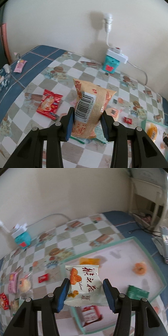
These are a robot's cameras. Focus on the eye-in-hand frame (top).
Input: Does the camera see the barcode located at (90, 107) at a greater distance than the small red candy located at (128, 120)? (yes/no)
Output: no
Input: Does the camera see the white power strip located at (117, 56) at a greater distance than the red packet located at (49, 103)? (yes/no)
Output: yes
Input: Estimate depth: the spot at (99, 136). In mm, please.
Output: 193
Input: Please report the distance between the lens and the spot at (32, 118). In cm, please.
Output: 21.0
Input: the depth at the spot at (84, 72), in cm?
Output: 39.8
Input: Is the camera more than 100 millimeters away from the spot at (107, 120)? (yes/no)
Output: no
